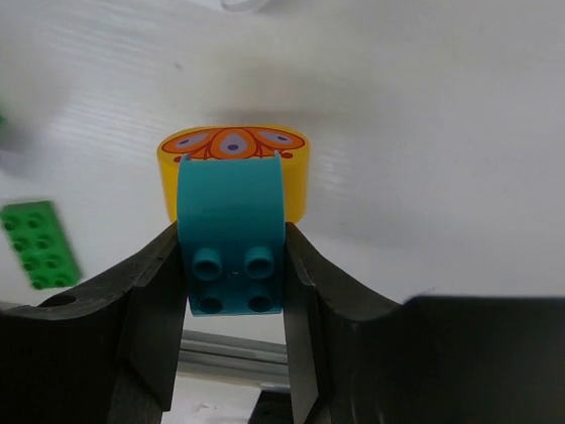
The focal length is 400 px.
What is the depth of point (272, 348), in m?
0.314
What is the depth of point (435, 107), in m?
0.220
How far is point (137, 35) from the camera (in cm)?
20.0
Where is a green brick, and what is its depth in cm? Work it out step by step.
Pixel: (34, 232)
Edge pixels: (16, 255), (63, 235)
Apparent size = √((63 - 16)² + (255 - 235)²) = 51 px
True size ≈ 3.3 cm
Distance from the camera = focal length · true size / apparent size = 400 · 3.3 / 51 = 25.9 cm
